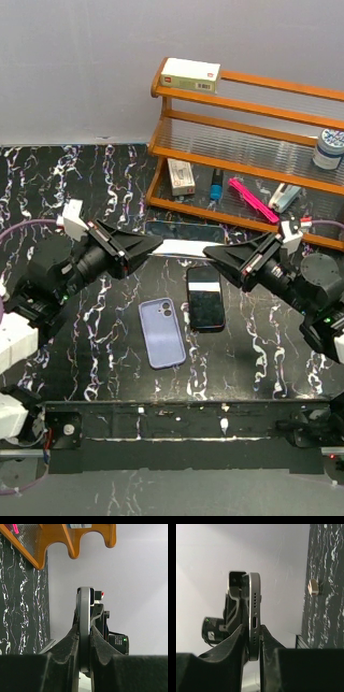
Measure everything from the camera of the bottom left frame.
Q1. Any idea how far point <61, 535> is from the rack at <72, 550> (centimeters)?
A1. 9.9

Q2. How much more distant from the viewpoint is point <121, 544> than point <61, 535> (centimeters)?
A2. 13.7

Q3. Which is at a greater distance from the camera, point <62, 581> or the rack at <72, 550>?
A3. point <62, 581>

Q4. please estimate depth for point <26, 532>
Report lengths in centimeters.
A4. 50.4

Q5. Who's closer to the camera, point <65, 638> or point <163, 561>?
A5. point <65, 638>

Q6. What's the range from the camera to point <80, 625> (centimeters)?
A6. 11.5

